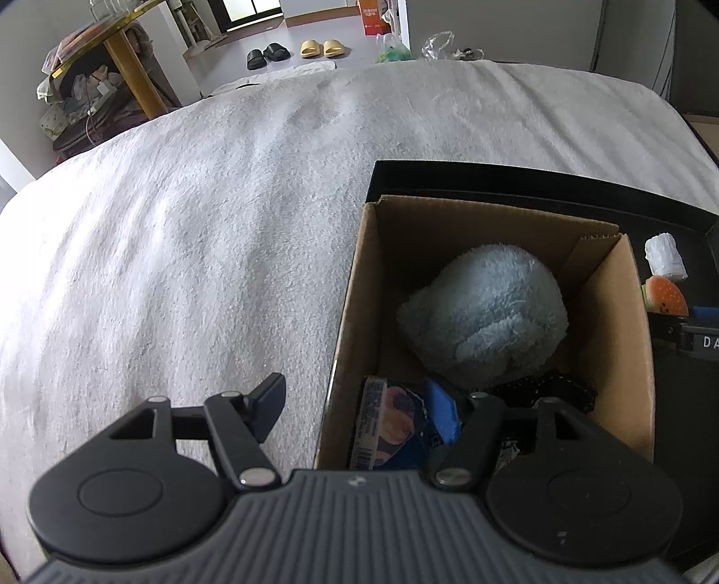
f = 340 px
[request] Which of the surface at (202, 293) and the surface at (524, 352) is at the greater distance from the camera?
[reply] The farther one is the surface at (202, 293).
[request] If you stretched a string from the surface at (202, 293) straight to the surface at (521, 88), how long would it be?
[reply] Estimated: 49.4 centimeters.
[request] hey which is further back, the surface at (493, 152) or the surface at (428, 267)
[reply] That's the surface at (493, 152).
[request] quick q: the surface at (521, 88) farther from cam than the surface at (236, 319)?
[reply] yep
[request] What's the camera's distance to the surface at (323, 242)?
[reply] Somewhere near 28.9 centimeters.
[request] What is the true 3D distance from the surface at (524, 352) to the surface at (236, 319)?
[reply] Looks like 21.6 centimeters.
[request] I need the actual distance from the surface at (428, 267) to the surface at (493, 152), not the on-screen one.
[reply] Close to 21.1 centimeters.
